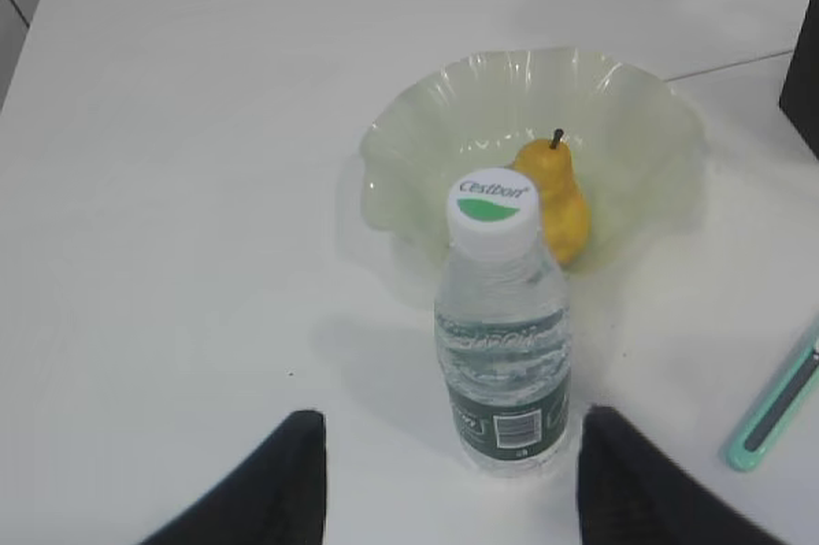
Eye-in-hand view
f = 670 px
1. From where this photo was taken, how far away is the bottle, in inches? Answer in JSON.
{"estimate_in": 10.2}
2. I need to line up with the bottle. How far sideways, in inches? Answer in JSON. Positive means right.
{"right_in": 0.8}
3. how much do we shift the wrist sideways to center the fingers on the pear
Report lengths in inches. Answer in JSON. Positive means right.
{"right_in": 2.5}
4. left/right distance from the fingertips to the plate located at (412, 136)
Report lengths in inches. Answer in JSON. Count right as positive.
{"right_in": -0.9}
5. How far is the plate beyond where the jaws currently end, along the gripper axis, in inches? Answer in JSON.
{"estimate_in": 14.8}
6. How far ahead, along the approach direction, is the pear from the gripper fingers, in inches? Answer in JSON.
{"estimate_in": 10.9}
